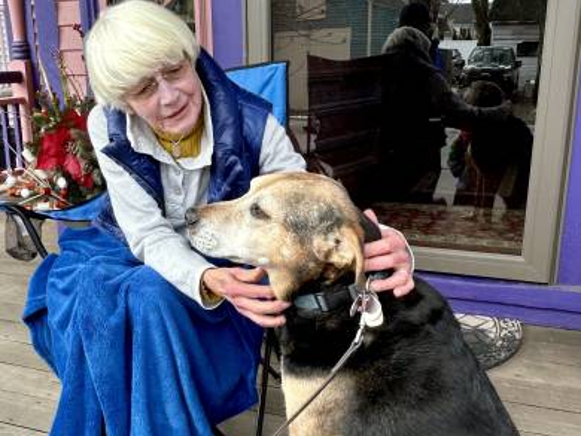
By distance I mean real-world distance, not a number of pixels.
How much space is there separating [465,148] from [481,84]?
373 mm

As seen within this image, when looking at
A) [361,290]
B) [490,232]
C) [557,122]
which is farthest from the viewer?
[490,232]

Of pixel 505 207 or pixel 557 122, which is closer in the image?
pixel 557 122

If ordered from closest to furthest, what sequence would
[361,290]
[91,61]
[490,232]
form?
[361,290]
[91,61]
[490,232]

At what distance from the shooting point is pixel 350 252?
4.46 feet

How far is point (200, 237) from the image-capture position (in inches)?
60.0

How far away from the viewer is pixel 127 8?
5.86 feet

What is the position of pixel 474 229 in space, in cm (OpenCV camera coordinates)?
(97, 7, 351)

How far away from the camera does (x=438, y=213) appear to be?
3770mm

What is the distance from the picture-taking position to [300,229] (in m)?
1.44

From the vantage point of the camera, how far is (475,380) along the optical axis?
1301 millimetres

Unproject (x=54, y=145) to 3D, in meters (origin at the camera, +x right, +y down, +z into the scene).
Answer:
(-0.99, -0.30, 2.74)

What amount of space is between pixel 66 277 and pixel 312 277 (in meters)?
0.81

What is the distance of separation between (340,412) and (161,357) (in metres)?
0.53

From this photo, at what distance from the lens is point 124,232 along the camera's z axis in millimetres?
1906

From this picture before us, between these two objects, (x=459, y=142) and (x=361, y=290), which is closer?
(x=361, y=290)

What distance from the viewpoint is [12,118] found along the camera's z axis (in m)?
5.94

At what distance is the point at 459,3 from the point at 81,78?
2.33 metres

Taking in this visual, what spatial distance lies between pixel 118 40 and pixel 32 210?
3.03 ft

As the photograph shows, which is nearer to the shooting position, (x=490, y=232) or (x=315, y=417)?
(x=315, y=417)

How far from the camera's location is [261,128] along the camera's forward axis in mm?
1999

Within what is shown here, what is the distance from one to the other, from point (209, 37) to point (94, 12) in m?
0.87

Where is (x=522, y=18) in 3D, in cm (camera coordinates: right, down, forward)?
(113, -97, 337)
